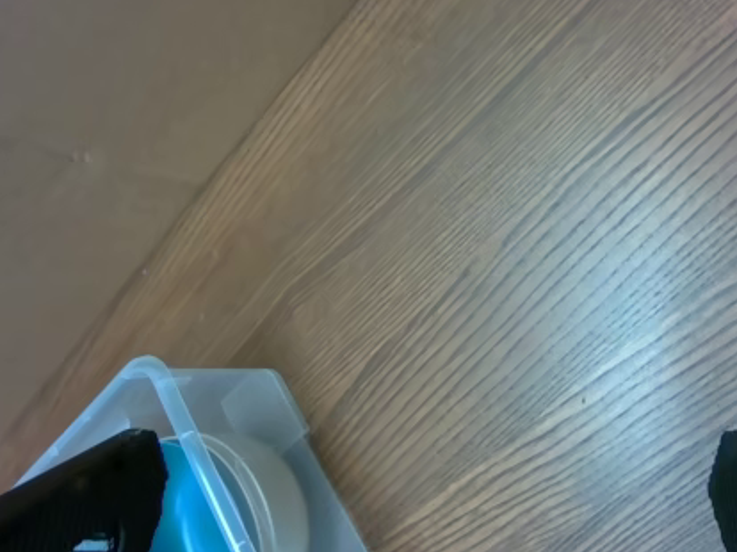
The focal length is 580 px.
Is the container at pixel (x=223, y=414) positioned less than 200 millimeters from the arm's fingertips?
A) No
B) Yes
A) No
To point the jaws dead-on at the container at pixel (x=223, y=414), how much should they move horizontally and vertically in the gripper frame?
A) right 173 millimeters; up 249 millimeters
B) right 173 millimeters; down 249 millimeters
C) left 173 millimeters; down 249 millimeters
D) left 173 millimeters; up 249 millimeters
C) left 173 millimeters; down 249 millimeters
